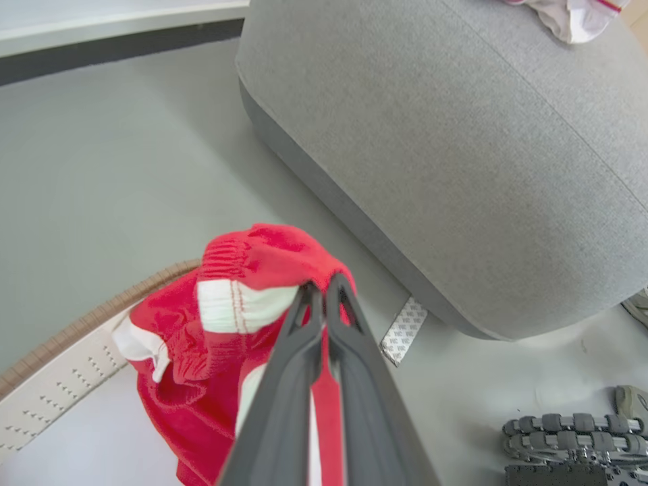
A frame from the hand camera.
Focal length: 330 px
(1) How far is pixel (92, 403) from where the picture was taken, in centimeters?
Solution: 26.5 cm
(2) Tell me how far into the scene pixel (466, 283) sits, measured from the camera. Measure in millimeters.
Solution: 409 mm
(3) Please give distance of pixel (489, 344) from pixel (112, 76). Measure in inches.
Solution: 30.6 in
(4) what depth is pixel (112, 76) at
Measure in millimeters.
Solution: 511 mm
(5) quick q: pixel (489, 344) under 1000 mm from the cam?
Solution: yes
